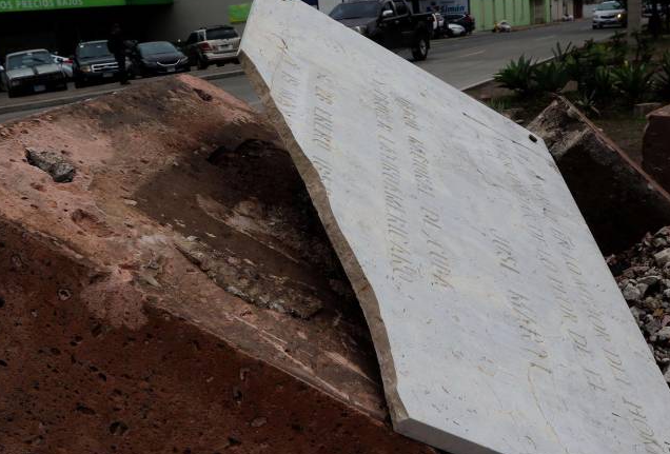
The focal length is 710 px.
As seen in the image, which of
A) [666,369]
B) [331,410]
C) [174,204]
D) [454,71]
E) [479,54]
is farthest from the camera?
[479,54]

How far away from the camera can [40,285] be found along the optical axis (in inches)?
60.2

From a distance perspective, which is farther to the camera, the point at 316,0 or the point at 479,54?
the point at 316,0

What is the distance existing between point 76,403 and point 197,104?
1581 mm

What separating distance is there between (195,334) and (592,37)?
87.3 ft

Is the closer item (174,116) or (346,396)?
(346,396)

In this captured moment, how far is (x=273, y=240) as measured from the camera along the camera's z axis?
215cm

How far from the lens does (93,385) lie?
156 centimetres

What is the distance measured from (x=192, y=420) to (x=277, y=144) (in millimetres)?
1509

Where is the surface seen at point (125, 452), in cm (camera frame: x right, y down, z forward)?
(-46, 50, 160)

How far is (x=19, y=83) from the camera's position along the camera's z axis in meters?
18.5

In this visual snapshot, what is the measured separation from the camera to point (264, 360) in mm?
1525

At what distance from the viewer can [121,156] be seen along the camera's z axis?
7.22ft

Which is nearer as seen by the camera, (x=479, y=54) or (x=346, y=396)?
(x=346, y=396)

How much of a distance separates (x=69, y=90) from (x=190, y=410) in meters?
20.2

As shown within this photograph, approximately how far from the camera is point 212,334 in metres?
1.52

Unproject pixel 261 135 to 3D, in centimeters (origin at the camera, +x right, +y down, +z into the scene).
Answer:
(-30, -37, 290)

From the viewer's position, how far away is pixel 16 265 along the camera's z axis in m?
1.53

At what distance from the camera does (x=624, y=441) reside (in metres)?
1.79

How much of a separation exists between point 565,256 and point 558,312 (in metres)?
0.45

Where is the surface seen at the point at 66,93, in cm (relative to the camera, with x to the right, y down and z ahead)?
(-688, -344, 1824)

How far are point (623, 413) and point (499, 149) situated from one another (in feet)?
4.76

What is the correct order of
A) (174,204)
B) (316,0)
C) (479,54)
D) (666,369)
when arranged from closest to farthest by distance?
(174,204) < (666,369) < (479,54) < (316,0)
